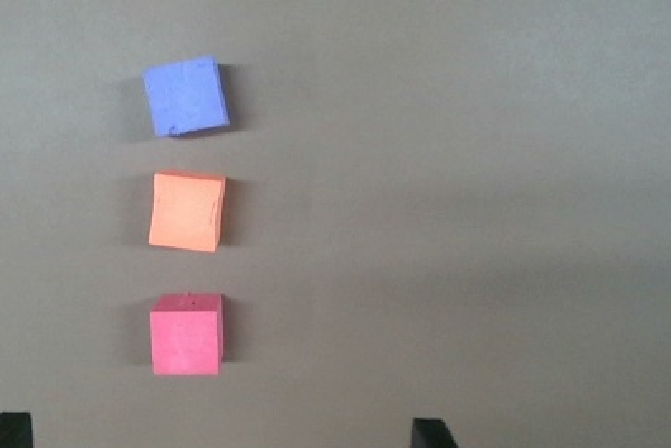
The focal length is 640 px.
### For a loop over y counting down from height-1 in top-left-origin pixel coordinates, which is reached first, the pinkish-red cube @ 184,336 or the orange block @ 187,210?
The pinkish-red cube.

### To move the purple cube @ 184,95 to the centre of the picture, should it be slid right or left?
Right.

